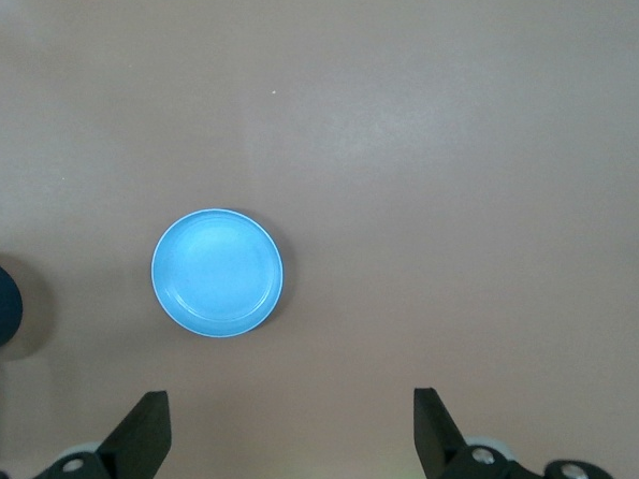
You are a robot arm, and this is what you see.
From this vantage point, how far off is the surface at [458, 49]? Approximately 61.1 centimetres.
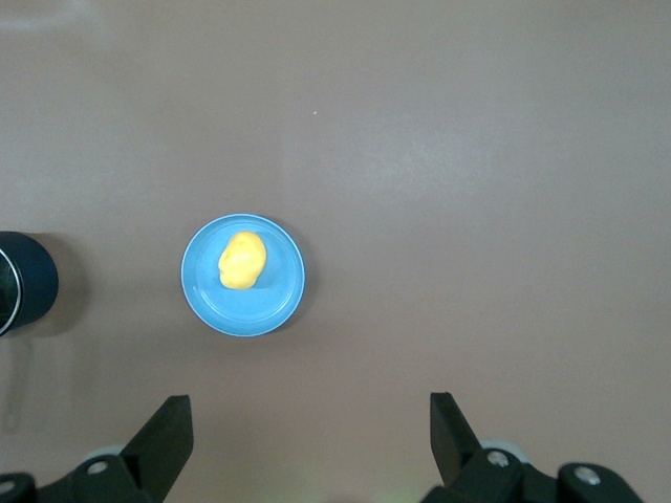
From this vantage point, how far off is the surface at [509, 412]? Approximately 69.3 centimetres.
